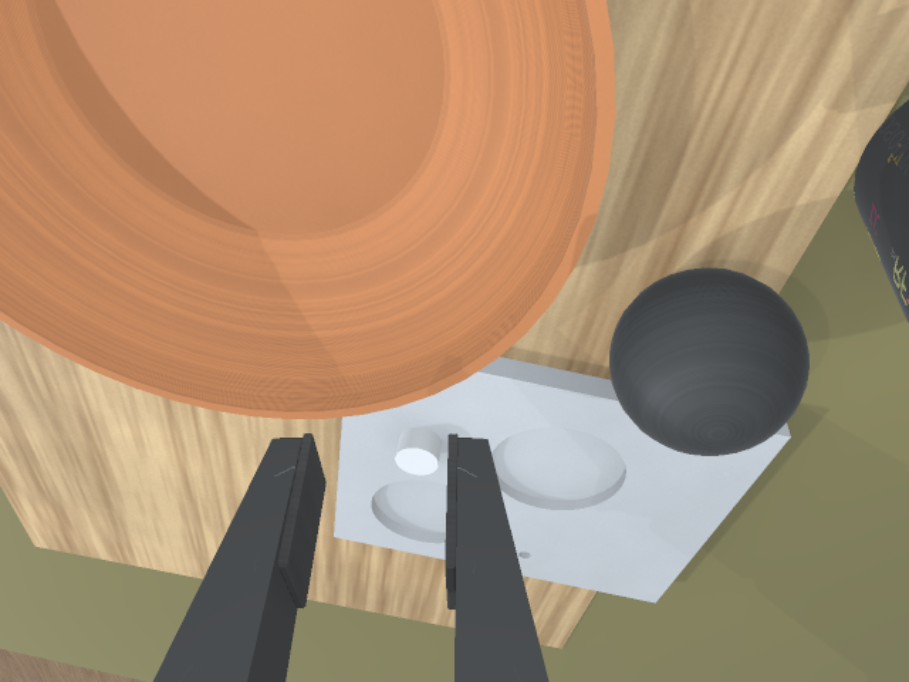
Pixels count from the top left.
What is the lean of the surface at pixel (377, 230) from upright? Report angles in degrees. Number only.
60
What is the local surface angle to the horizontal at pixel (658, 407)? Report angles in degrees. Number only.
37
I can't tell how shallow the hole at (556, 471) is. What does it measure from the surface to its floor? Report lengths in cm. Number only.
0.4
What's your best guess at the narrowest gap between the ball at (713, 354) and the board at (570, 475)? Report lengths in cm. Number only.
1.5
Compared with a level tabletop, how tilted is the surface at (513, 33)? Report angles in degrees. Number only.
39
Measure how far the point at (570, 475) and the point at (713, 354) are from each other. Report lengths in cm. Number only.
9.8
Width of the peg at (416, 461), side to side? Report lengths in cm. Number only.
1.4
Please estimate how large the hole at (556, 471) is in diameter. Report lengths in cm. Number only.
4.4
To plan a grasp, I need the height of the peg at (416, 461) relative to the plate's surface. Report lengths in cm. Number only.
0.8
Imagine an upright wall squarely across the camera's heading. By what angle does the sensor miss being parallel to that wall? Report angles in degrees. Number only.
46
